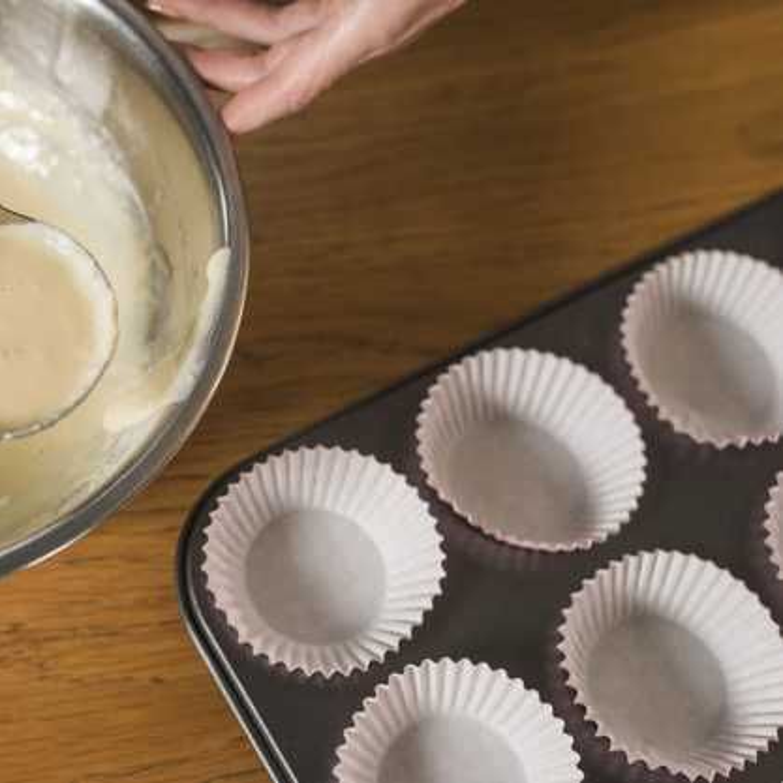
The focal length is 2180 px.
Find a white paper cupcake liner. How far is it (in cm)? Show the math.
Position in the image: (322, 560)
Edges: (207, 541), (440, 579)
Span in pixels = √((440 - 207)² + (579 - 541)²) = 236 px
True span ≈ 7.0 cm
Distance = focal length × true span / span in pixels = 2180 × 7.0 / 236 = 64.7 cm
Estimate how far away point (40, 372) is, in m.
0.628
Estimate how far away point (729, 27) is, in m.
0.756
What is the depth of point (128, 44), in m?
0.649
